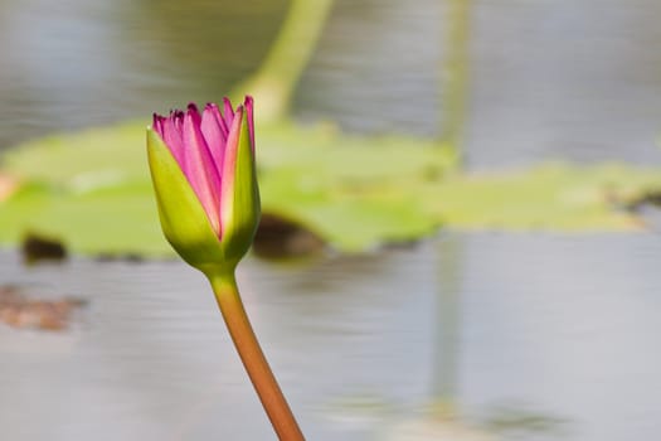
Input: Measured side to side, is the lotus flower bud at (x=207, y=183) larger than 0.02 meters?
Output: Yes
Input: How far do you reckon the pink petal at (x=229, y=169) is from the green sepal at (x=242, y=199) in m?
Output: Approximately 0.013 meters
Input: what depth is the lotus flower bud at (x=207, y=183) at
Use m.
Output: Approximately 0.910 meters
